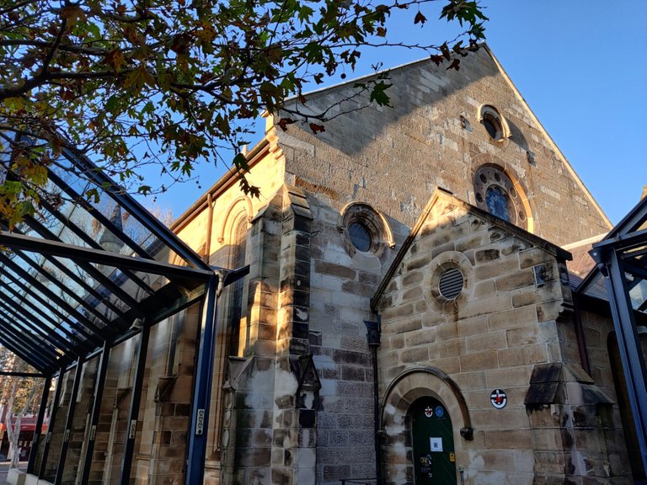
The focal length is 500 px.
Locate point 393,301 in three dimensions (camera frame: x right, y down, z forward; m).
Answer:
(1.48, 1.25, 10.53)

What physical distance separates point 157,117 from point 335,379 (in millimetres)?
6325

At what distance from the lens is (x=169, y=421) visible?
11727 mm

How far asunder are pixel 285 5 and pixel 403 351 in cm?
706

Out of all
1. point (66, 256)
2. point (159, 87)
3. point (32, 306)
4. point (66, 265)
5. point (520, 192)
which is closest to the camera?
point (159, 87)

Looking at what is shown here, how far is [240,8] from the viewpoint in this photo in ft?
18.7

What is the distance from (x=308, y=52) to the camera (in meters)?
4.94

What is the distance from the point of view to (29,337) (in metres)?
16.7

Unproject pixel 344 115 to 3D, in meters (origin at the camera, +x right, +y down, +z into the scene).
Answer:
(0.55, -3.25, 12.80)

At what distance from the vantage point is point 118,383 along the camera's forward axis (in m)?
18.1

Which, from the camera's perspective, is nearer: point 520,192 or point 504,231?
point 504,231

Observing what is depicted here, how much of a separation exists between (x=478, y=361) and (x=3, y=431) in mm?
55269

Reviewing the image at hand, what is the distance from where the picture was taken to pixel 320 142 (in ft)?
39.1

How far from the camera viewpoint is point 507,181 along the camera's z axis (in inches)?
667

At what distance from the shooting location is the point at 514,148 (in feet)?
57.7

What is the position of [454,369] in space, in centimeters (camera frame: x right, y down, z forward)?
(230, 223, 877)

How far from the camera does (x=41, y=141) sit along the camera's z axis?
347 inches

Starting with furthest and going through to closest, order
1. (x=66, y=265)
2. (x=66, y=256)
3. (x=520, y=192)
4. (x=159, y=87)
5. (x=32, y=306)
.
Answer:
(x=520, y=192)
(x=32, y=306)
(x=66, y=265)
(x=66, y=256)
(x=159, y=87)

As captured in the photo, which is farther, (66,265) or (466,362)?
(66,265)

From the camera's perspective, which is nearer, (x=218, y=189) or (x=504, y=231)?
(x=504, y=231)

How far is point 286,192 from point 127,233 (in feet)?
11.7

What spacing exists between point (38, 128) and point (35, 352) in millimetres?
15749

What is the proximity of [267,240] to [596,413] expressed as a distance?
6.52 metres
